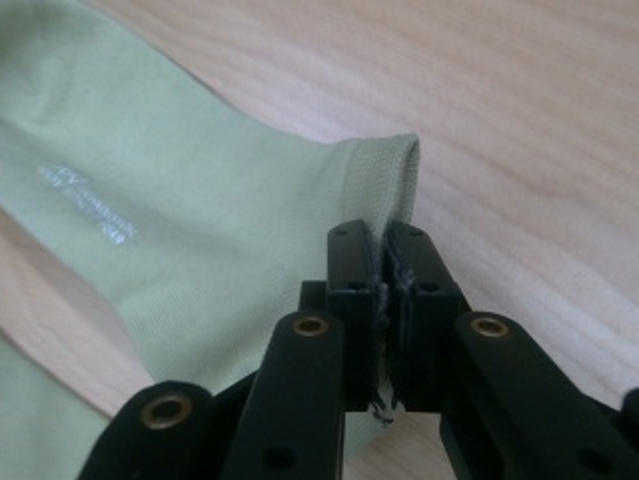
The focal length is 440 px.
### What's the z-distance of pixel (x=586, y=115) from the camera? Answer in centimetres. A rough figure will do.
16 cm

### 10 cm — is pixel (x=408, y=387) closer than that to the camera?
Yes

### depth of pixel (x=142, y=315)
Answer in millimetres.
114 mm

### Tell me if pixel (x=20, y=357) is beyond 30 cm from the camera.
No

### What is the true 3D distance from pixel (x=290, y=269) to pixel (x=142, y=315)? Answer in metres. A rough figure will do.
0.04 m

